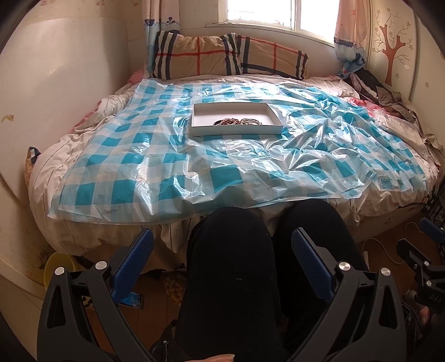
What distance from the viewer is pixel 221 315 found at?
0.492ft

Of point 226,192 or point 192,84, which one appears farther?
point 192,84

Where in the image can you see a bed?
(55, 172)

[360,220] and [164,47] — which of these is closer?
[360,220]

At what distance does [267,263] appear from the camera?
0.671 ft

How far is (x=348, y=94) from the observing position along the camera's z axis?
0.905m

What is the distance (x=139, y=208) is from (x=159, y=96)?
723 millimetres

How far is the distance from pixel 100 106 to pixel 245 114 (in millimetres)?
635

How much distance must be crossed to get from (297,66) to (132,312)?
183.4cm

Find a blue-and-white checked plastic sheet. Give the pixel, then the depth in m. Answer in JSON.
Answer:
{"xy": [172, 172], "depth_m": 0.362}

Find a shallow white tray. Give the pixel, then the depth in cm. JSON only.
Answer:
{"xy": [236, 129], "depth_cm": 50.5}

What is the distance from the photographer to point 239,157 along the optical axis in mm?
419

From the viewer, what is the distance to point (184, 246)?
337 mm

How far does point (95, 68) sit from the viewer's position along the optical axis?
25.71 inches

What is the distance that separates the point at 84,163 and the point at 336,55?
194.9 cm

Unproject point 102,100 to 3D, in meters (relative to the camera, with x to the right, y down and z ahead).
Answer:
(-0.546, -0.367, 0.583)

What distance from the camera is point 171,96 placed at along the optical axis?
789 mm

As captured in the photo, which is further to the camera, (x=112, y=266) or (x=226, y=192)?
(x=226, y=192)

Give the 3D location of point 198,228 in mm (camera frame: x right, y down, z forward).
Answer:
(-37, 75, 261)

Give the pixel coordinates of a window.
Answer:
(261, 12)

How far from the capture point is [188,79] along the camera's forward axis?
1.020m
